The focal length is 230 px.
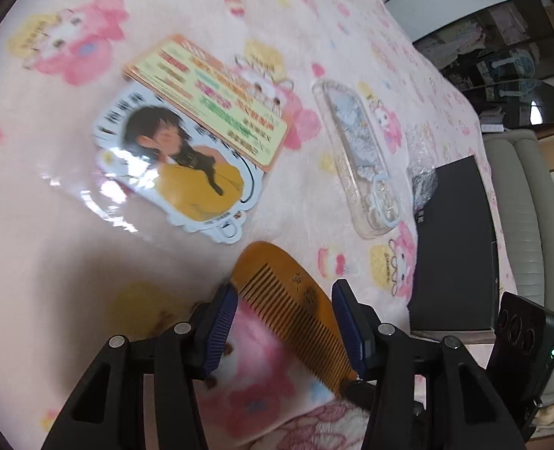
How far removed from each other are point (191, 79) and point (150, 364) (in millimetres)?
143

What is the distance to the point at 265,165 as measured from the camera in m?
0.135

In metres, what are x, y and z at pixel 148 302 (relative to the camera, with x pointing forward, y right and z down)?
(0.088, -0.058, 0.035)

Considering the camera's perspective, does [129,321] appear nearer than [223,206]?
Yes

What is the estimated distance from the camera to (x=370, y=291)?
0.581ft

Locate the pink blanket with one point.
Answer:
[58, 225]

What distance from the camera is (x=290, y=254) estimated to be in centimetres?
13.7

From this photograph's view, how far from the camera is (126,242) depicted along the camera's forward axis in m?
0.087

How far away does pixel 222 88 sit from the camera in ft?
0.407

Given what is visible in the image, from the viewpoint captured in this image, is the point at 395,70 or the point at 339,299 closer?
the point at 339,299

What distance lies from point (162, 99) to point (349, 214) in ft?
0.502

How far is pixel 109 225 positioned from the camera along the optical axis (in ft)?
0.272

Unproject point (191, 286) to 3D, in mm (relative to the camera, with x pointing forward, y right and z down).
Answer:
(102, -40, 29)

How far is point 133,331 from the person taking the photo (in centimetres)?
8.2

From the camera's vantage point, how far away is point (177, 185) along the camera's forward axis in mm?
103

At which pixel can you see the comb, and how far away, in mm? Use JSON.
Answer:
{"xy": [285, 304], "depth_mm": 122}

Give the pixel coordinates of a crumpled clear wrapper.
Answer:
(421,164)

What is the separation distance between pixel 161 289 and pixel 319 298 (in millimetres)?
91

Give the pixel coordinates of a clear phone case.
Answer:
(360, 160)

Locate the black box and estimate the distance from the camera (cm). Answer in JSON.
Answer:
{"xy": [455, 243], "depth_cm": 21.8}

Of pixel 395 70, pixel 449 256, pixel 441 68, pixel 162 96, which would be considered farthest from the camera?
pixel 441 68

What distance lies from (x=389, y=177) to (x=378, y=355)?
204 mm
